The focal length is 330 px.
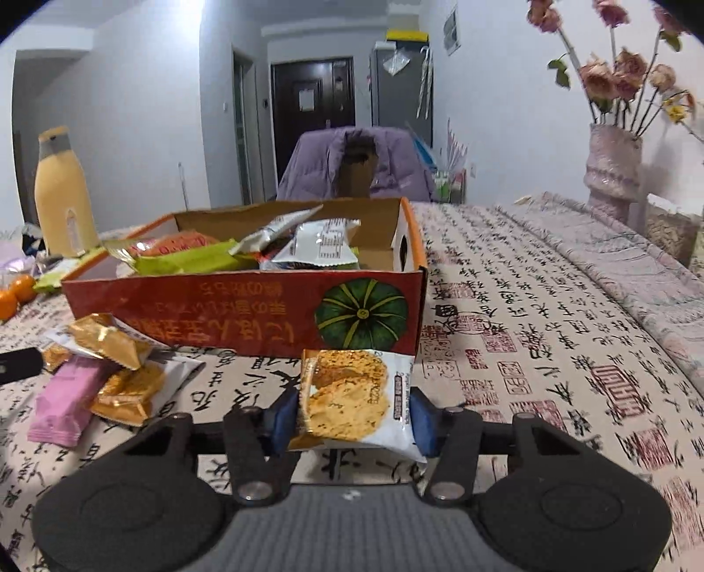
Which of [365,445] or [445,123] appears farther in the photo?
[445,123]

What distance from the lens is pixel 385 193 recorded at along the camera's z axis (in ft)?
3.738

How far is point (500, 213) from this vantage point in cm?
61.9

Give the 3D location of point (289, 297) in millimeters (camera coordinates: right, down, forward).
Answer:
(-40, -13, 203)

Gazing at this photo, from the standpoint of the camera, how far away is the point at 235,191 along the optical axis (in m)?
3.128

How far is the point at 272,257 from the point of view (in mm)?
262

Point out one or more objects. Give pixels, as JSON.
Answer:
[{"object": "pink packet", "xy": [62, 405]}]

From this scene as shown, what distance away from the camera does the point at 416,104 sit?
2.501 meters

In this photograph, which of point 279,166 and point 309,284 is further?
point 279,166

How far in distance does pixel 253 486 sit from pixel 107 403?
0.188 m

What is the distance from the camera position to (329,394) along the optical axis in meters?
0.137

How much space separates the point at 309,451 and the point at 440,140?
9.062 feet

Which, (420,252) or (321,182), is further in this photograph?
(321,182)

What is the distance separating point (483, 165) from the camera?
1.521 m

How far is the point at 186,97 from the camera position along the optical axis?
79.79 inches

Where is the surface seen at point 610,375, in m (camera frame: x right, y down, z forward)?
(0.201, 0.045, 0.195)

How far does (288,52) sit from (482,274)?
4.905 metres

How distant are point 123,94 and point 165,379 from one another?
3344mm
